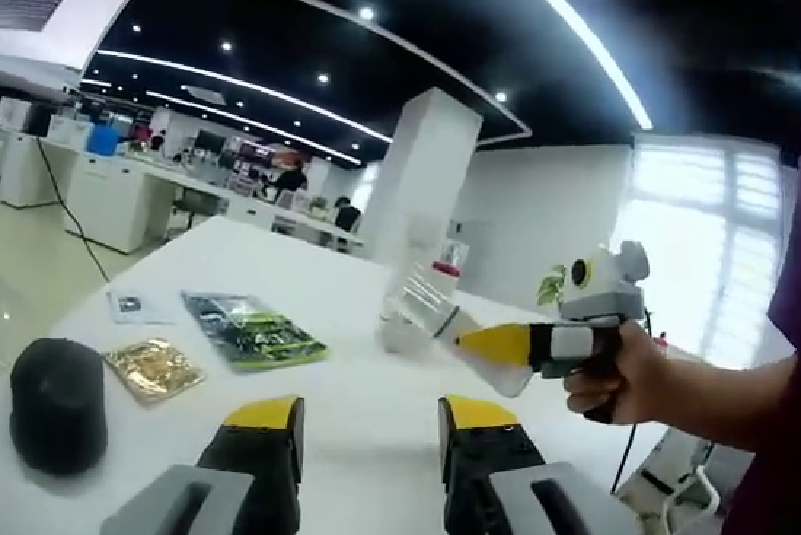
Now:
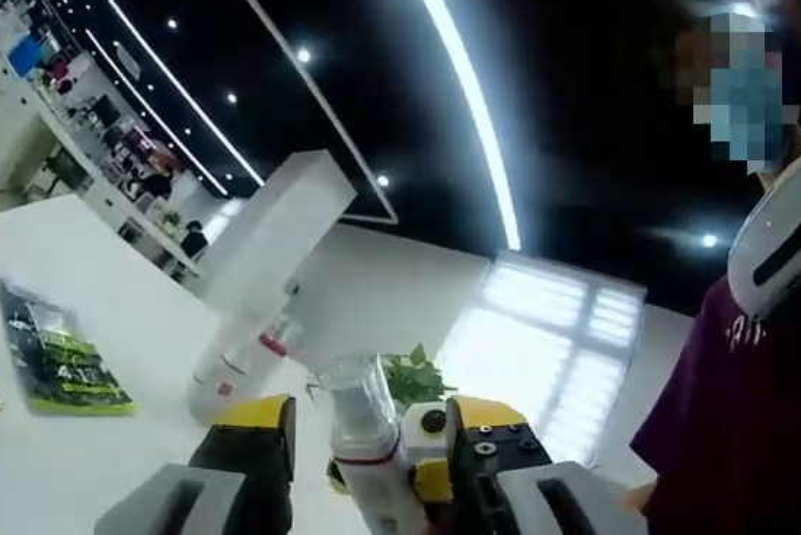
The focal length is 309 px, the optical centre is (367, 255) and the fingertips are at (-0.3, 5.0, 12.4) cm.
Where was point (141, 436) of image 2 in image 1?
[339, 372]
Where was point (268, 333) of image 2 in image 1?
[440, 259]
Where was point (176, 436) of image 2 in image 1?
[371, 367]
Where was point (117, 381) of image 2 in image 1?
[309, 335]
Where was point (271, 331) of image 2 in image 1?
[442, 257]
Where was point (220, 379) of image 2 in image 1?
[404, 310]
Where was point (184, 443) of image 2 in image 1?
[378, 372]
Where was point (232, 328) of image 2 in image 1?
[404, 267]
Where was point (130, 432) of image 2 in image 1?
[329, 370]
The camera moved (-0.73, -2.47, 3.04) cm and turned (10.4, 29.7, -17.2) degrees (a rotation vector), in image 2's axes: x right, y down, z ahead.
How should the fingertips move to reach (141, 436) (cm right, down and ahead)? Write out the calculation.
In image 1: (339, 372)
Lens distortion: too large to triangulate
Depth by eye ~ 16.5 cm
Right of the camera ~ -18.1 cm
Down from the camera ~ 14.5 cm
From the fingertips = (right, down, depth) - fingertips = (-18.1, 14.5, 16.5) - (-0.3, 5.0, 12.4) = (-17.8, 9.5, 4.1) cm
Would closing now pinch that exact spot? no
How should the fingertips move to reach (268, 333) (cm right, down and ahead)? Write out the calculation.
In image 1: (440, 259)
Lens distortion: too large to triangulate
Depth by eye ~ 35.6 cm
Right of the camera ~ -12.1 cm
Down from the camera ~ 9.5 cm
From the fingertips = (right, down, depth) - fingertips = (-12.1, 9.5, 35.6) - (-0.3, 5.0, 12.4) = (-11.8, 4.5, 23.2) cm
Would closing now pinch that exact spot? no
